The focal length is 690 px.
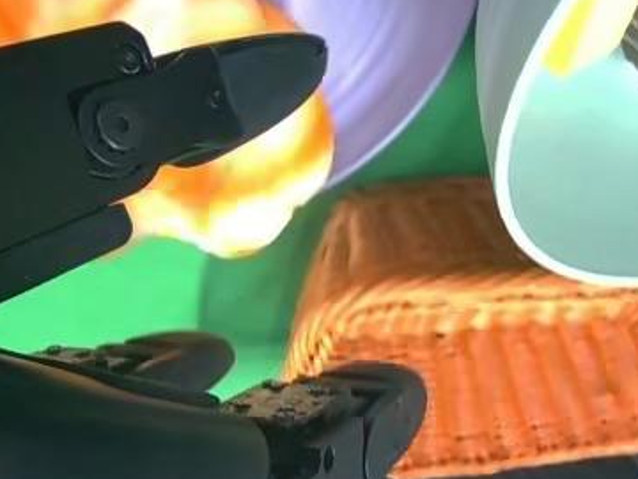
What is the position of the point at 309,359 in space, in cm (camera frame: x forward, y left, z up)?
(28.3, 0.4, -5.0)

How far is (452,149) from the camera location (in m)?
0.333

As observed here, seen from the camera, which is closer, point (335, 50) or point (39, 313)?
point (335, 50)

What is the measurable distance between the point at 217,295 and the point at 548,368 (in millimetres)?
223

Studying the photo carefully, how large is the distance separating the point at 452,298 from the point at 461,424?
181 millimetres

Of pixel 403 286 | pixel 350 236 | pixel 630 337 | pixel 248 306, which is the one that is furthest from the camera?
pixel 630 337

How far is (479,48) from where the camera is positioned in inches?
8.52

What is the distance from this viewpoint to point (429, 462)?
404mm

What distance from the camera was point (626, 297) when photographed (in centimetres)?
45.7

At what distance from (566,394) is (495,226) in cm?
18.5

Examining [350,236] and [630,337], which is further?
[630,337]

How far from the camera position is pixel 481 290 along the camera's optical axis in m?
0.269

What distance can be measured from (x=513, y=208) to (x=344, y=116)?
0.084 metres

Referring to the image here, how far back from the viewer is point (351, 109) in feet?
0.905

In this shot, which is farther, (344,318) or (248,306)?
(248,306)

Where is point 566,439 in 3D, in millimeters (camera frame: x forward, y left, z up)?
(430, -153, -124)

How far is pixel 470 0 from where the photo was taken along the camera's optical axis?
244 millimetres

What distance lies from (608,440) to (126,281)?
0.314 metres

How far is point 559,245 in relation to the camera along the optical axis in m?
0.257

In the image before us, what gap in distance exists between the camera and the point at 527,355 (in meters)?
0.448

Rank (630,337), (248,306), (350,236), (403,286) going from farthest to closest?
(630,337)
(248,306)
(350,236)
(403,286)

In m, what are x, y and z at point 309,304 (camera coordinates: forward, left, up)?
(0.294, 0.004, -0.028)

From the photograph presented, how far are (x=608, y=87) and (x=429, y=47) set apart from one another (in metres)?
0.090
